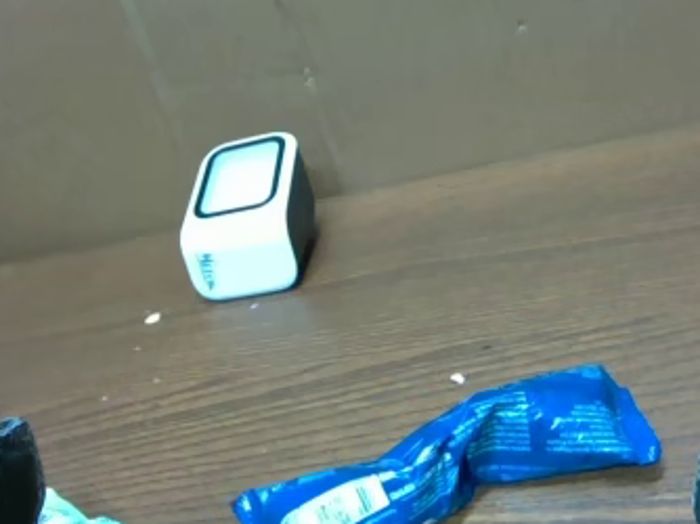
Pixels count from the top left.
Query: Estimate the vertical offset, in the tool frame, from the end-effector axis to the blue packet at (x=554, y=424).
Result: Down: 5.5 inches
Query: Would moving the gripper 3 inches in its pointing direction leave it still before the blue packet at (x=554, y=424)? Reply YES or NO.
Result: YES
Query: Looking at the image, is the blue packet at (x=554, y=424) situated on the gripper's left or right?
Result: Right
